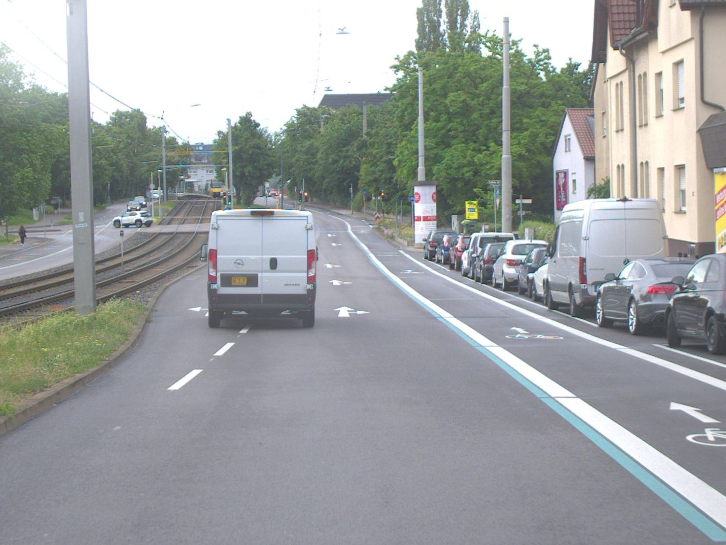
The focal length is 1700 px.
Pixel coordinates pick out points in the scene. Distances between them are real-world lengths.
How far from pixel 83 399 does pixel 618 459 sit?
21.7 feet

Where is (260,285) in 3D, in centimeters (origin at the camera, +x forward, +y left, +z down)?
(3083, 186, 23)

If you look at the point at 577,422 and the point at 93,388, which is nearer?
the point at 577,422

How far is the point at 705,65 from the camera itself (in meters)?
51.2

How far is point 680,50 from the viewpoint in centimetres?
5439

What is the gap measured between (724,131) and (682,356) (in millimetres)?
25602

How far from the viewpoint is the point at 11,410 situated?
14612 mm

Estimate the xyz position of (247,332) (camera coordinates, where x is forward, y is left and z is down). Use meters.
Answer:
(30.38, 2.06, 1.05)

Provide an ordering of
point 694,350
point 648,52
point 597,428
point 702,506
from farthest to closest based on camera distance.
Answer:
1. point 648,52
2. point 694,350
3. point 597,428
4. point 702,506

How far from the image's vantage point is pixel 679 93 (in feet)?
191

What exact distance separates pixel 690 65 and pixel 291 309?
26502mm

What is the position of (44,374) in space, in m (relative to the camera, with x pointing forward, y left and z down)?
(17.43, 3.27, 1.05)

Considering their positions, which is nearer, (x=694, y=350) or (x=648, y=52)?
(x=694, y=350)

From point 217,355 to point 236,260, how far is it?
6.63m

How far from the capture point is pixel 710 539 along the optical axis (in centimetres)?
931

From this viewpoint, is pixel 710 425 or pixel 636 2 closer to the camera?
pixel 710 425

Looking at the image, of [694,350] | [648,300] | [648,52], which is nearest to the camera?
[694,350]

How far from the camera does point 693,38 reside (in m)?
52.4

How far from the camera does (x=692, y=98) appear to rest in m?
53.9

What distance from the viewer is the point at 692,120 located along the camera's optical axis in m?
53.5

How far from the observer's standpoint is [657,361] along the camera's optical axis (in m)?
23.7

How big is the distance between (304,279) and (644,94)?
34800mm

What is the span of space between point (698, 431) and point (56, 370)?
25.9 ft
